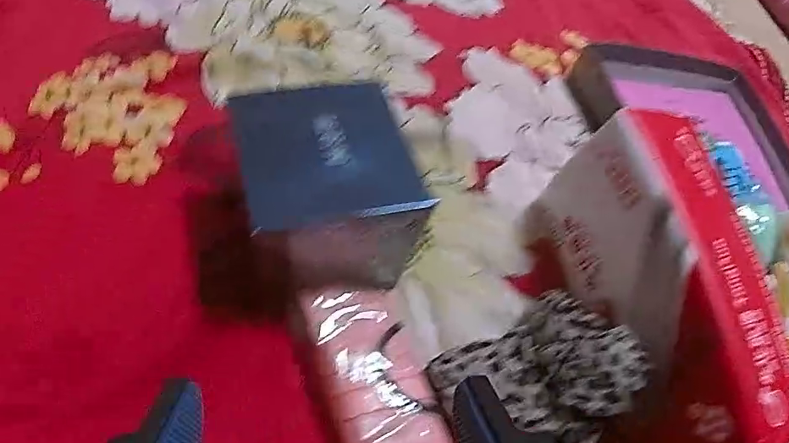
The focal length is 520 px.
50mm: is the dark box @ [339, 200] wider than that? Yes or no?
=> Yes
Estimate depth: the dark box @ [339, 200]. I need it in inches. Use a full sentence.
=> Along the camera's viewing axis, the dark box @ [339, 200] is 7.7in out.
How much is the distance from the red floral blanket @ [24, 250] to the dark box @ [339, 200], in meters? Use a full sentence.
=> Going straight from the red floral blanket @ [24, 250] to the dark box @ [339, 200] covers 0.154m.
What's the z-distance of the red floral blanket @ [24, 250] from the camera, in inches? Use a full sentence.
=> The red floral blanket @ [24, 250] appears at a camera distance of 8.7in.
